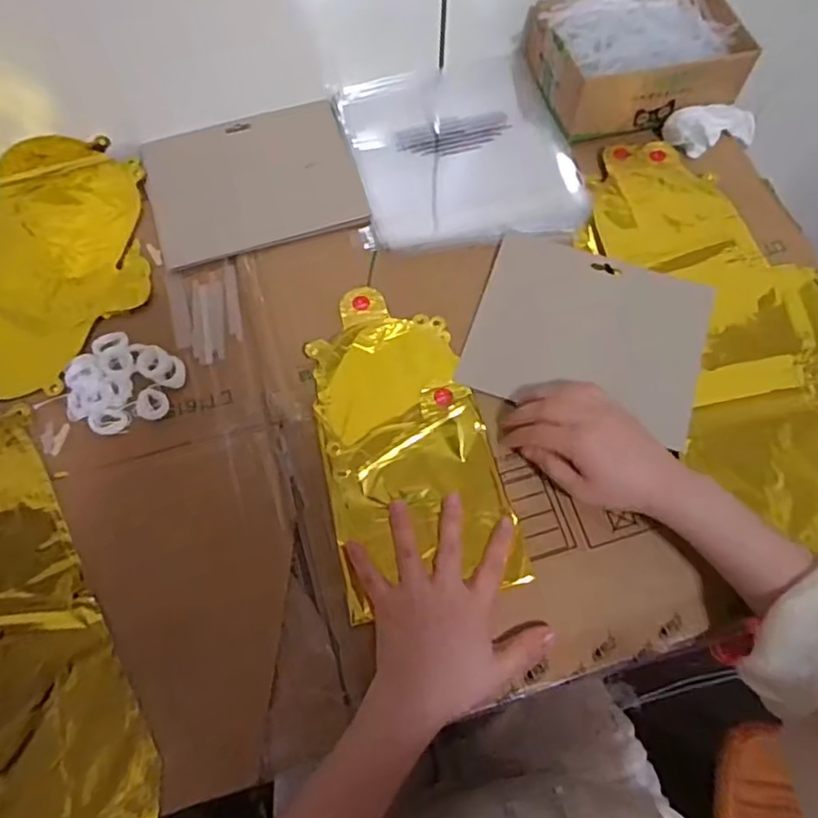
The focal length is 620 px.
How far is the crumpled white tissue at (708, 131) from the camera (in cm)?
61.5
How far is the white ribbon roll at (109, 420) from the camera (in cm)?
49.7
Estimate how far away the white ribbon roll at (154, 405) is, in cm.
50.3
